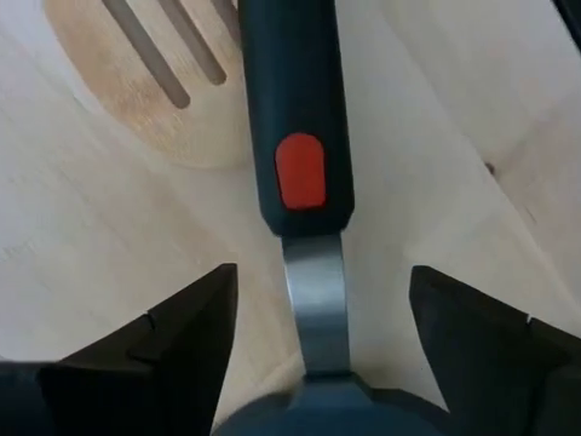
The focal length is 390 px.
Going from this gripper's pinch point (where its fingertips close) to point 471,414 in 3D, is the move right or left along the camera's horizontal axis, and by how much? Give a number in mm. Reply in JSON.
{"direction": "right", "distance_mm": 26}

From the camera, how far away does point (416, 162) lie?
142mm

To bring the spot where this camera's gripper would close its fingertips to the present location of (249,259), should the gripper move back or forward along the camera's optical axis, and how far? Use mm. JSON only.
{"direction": "forward", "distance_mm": 27}

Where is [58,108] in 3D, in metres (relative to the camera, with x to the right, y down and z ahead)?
(-0.069, -0.032, 0.115)

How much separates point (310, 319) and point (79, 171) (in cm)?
8.5

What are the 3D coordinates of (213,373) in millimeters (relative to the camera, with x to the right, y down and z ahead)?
(-17, 34, 85)

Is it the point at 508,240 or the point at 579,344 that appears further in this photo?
the point at 508,240

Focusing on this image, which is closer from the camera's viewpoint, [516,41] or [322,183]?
[322,183]

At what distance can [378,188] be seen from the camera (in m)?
0.141

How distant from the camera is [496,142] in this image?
147 mm

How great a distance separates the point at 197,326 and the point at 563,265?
0.161 metres

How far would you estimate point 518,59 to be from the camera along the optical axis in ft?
0.467

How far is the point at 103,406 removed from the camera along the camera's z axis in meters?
0.045

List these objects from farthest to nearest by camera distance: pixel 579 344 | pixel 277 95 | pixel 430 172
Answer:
pixel 430 172, pixel 277 95, pixel 579 344

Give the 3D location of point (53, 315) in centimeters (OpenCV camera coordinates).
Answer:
(-7.7, 3.2, 12.6)

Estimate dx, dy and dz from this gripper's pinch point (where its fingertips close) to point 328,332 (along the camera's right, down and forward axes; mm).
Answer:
(2, 17, 17)

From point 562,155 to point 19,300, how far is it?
0.203 metres

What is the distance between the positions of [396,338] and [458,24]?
0.117 meters

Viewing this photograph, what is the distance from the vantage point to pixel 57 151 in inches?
4.62

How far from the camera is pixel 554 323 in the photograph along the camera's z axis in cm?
17.0

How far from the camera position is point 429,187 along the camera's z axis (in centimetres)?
14.5

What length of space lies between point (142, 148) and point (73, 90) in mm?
25

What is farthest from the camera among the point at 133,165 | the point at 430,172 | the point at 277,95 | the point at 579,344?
the point at 430,172

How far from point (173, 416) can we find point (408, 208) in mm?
108

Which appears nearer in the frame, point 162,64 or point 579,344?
point 579,344

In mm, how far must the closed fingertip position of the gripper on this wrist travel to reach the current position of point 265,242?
34

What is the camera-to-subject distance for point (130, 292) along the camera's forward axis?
13.0 centimetres
